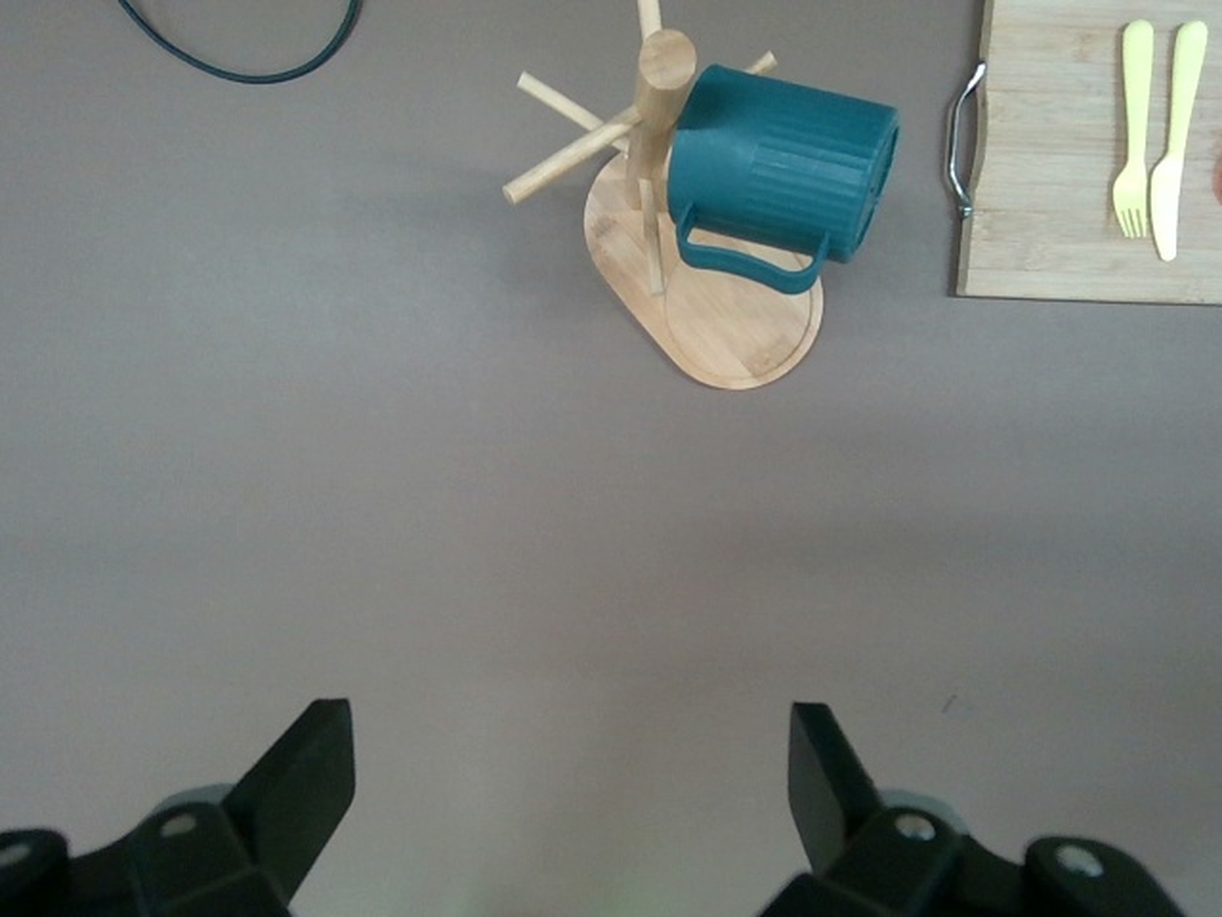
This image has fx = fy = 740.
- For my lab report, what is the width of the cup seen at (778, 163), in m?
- roughly 0.101 m
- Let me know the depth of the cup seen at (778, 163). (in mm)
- roughly 349 mm
